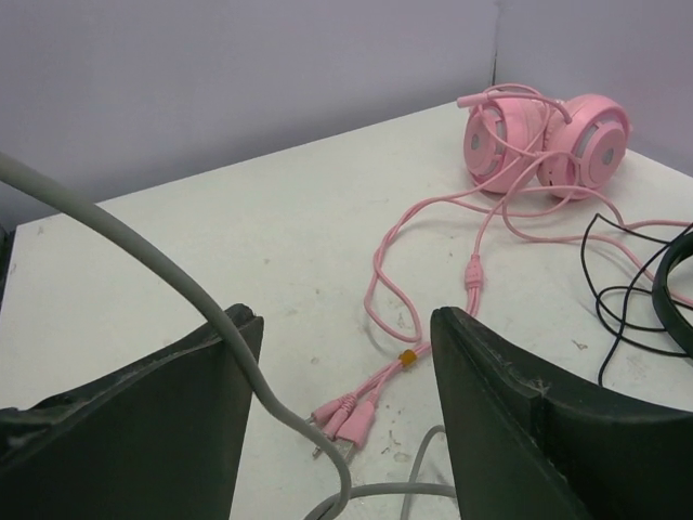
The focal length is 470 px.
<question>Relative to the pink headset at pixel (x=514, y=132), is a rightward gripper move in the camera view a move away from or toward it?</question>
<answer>Toward.</answer>
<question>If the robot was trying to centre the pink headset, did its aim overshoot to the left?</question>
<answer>Yes.</answer>
